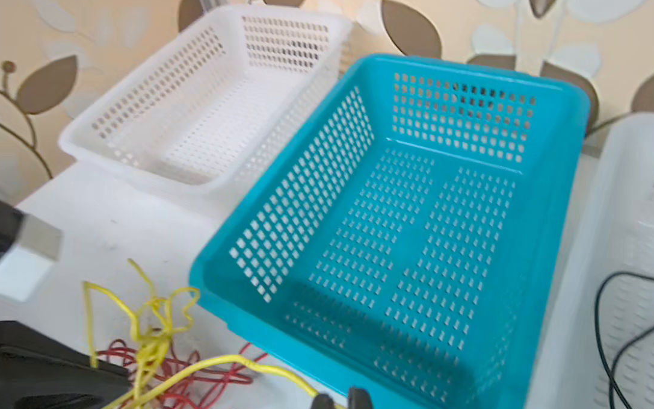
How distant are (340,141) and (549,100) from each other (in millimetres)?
226

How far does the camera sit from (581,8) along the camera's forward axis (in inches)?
16.34

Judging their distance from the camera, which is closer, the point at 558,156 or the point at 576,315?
the point at 576,315

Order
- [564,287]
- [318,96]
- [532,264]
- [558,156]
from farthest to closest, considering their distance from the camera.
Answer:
[318,96] > [558,156] > [532,264] > [564,287]

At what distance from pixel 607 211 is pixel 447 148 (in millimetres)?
219

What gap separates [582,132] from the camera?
0.357 meters

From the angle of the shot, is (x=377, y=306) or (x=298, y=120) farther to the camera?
(x=298, y=120)

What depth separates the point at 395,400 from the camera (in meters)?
0.253

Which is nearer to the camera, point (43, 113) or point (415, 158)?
point (415, 158)

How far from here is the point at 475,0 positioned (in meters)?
0.480

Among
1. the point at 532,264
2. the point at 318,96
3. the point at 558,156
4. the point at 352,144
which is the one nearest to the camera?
the point at 532,264

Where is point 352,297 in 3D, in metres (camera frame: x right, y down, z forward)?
(0.028, 0.088, 0.415)

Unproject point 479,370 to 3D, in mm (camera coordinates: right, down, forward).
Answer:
(124, 124, 327)

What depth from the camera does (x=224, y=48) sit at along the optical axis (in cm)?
68.1

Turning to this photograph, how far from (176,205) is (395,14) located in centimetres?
39.2

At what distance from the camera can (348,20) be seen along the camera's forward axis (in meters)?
0.572

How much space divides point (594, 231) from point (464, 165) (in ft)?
0.690

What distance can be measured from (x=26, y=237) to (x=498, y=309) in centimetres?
34.1

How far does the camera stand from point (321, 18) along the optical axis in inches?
23.19

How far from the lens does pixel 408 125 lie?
0.519m

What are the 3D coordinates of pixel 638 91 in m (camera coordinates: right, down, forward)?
(0.346, -0.118, 0.433)

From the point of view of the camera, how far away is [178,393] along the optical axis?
37.9 centimetres

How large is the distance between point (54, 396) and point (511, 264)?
370 mm
